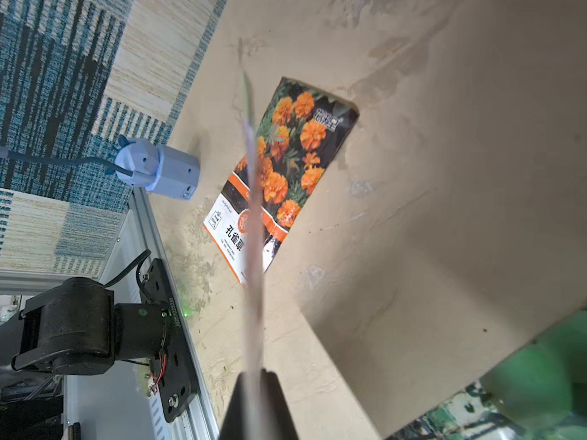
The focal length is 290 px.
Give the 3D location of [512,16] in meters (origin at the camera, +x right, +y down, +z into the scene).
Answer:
(0.115, -0.101, 0.172)

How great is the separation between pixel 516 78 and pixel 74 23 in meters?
0.518

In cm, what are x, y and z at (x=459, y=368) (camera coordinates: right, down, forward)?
(8.3, 7.1, 15.7)

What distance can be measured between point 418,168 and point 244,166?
6.98 inches

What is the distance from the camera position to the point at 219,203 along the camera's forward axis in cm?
32.0

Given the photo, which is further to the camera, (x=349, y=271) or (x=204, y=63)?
(x=204, y=63)

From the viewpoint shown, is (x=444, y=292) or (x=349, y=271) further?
(x=349, y=271)

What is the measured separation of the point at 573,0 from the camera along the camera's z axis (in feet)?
0.516

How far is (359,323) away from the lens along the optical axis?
7.65 inches

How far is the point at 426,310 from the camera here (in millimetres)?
171

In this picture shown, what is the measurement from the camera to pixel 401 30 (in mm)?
215

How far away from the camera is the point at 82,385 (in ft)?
1.829

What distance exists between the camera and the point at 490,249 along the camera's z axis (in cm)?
15.8

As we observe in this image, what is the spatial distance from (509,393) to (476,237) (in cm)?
6.8

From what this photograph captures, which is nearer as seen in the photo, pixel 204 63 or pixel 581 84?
pixel 581 84

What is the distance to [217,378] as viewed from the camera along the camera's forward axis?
27.9cm

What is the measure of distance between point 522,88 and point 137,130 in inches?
21.23

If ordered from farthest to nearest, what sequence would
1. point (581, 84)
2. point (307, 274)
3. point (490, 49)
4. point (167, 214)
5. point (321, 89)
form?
point (167, 214)
point (321, 89)
point (307, 274)
point (490, 49)
point (581, 84)

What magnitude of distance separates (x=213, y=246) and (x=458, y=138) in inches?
9.81

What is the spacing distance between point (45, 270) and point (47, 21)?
1.481 ft

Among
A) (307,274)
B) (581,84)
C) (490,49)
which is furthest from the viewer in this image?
(307,274)

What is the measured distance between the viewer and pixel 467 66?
0.597 ft

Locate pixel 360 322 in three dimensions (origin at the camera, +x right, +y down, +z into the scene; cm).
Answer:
(4.2, 6.3, 19.4)
